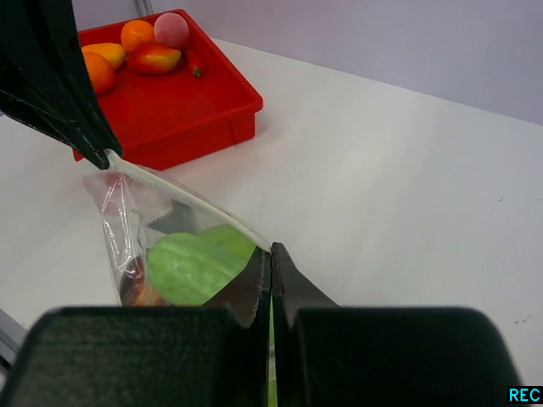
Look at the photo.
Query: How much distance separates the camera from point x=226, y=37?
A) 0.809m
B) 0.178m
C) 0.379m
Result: A
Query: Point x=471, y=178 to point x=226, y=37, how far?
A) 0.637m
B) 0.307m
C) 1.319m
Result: A
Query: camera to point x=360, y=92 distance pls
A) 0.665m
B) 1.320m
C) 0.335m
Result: A
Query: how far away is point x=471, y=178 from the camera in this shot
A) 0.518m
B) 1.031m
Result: A
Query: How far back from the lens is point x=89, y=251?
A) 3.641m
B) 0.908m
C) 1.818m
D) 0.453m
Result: D
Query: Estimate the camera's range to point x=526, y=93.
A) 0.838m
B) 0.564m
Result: B
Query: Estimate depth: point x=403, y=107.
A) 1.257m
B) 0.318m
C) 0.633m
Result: C
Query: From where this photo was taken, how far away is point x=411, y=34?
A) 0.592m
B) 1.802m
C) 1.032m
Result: A
